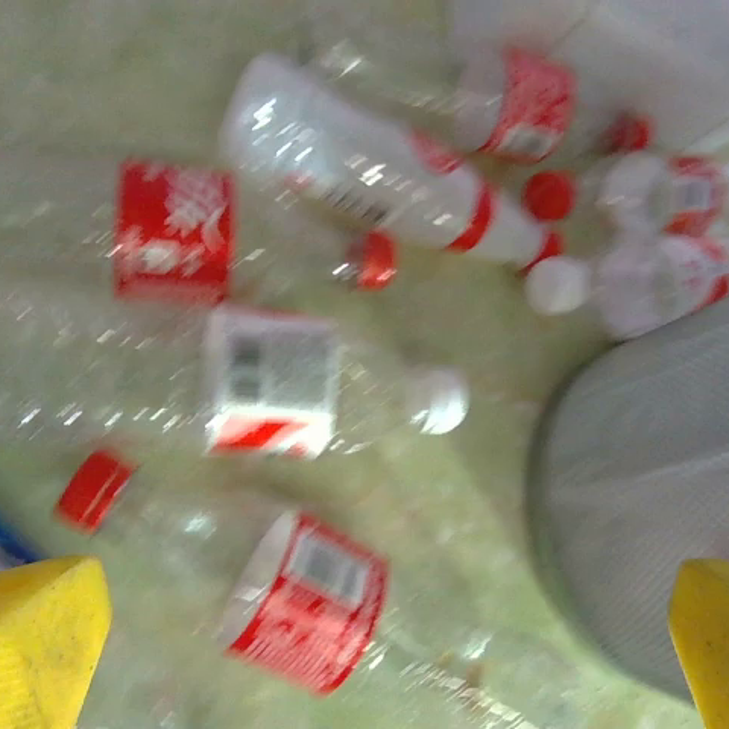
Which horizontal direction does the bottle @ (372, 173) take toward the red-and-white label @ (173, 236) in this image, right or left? left
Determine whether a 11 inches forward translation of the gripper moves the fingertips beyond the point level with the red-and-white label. yes
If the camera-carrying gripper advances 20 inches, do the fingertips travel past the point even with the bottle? yes
